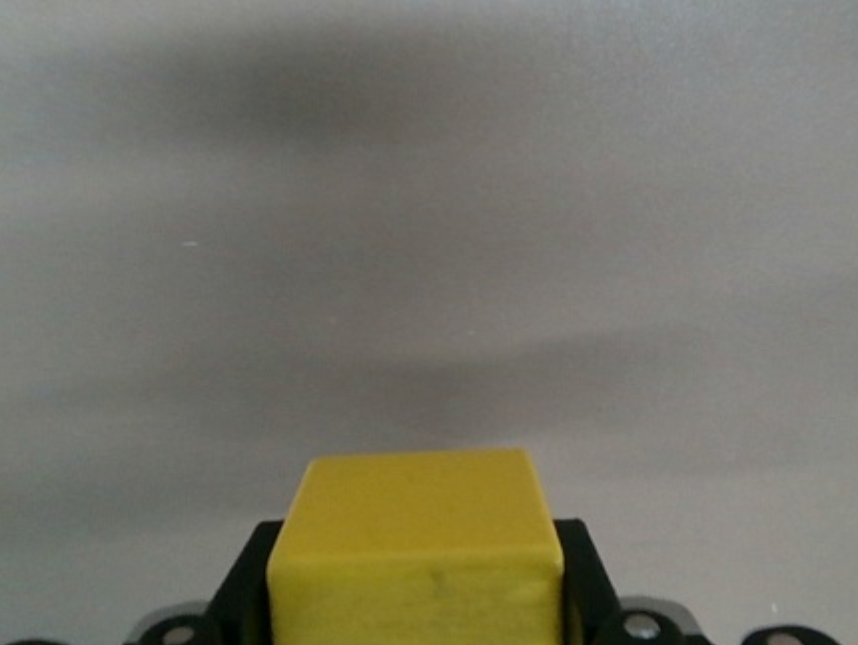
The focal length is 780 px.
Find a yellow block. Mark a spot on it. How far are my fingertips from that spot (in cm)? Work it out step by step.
Where the fingertips would meet: at (423, 556), depth ≈ 16.4 cm
Yellow block: at (412, 594), depth ≈ 12.5 cm
Ahead = object depth - fingertip depth = 12.5 - 16.4 = -3.9 cm
Right of the fingertips ≈ 0.1 cm
Down from the fingertips ≈ -0.8 cm
Distance = √(ahead² + right² + down²) = √((-3.9)² + 0.1² + (-0.8)²) = 4.0 cm
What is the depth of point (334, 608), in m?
0.12
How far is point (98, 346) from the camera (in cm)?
23.5
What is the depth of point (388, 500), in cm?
14.6
